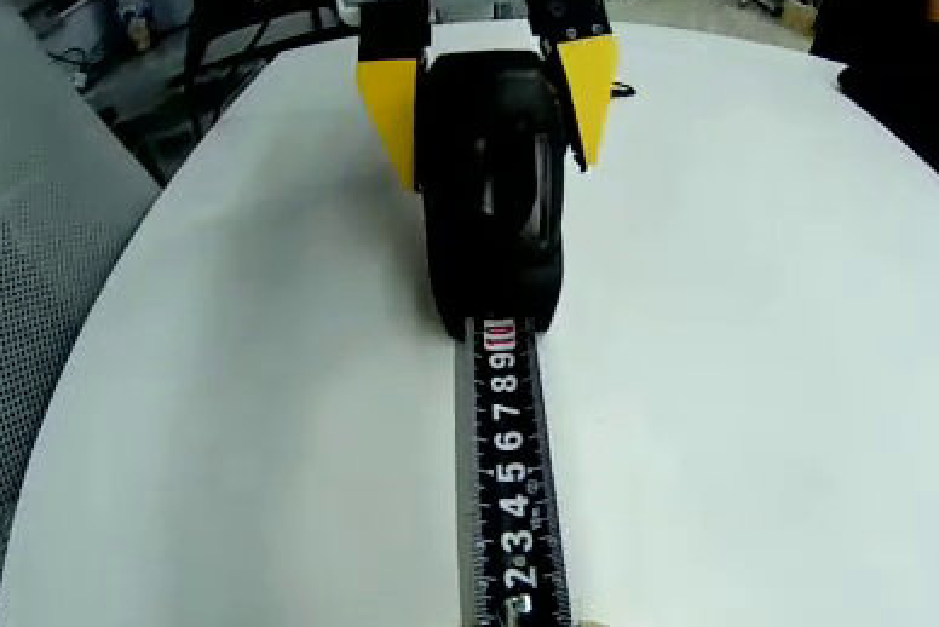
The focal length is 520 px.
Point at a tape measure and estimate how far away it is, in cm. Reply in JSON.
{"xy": [523, 618], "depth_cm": 11.8}
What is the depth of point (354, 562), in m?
0.14
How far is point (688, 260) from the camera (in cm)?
20.8
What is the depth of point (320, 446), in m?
0.16
